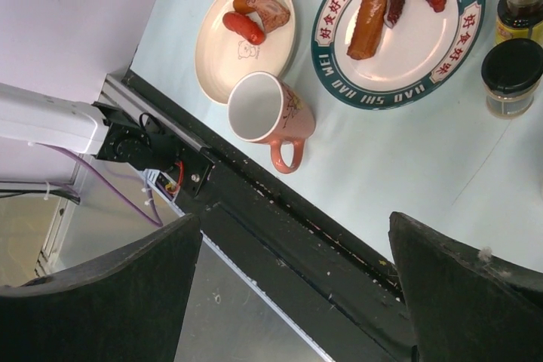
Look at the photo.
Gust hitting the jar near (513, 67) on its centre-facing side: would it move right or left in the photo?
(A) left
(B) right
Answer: (B)
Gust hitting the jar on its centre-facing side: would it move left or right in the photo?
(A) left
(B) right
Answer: (B)
